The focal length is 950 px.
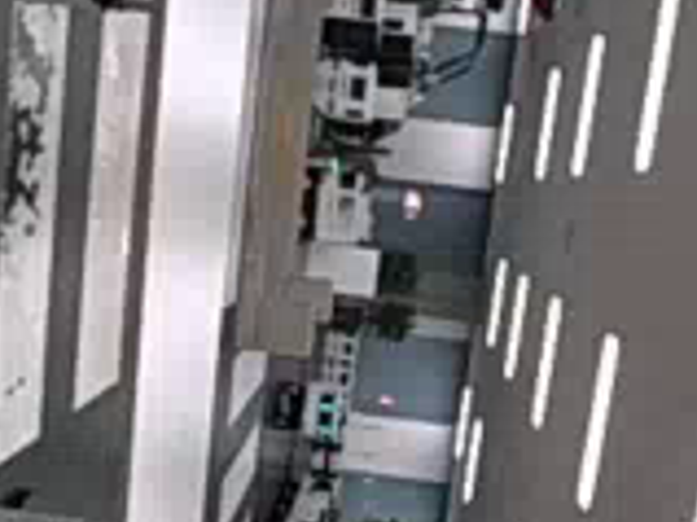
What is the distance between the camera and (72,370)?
329.2cm

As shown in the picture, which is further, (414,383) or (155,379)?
(414,383)

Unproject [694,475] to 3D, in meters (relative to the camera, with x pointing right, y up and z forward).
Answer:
(1.730, -1.077, 4.697)

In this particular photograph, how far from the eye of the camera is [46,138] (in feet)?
9.323

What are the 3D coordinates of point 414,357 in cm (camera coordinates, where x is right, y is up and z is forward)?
(77.3, -115.5, 1124.0)

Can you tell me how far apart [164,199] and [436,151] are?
10048 millimetres

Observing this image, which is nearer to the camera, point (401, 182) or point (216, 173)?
point (216, 173)

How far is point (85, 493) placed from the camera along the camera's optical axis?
3.587m

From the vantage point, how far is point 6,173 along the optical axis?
2.583 m

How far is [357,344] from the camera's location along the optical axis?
37.146ft

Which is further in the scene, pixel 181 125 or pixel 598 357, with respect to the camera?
pixel 598 357

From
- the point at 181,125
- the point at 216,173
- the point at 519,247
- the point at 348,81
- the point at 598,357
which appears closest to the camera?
the point at 181,125

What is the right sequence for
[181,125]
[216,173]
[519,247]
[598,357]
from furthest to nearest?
[519,247] > [598,357] > [216,173] > [181,125]

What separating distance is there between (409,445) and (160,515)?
9993 mm

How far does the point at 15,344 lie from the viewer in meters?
2.737

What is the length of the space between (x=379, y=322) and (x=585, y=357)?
12.835 feet

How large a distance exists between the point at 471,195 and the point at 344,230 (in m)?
2.012

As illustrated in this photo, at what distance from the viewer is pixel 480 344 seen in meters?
11.064

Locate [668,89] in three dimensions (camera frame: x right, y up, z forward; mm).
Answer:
(2093, 1109, 6401)

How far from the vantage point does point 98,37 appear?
3195mm

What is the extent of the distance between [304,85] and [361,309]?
386.1cm

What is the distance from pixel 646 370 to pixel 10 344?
4187mm

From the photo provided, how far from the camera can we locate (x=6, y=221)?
2610mm
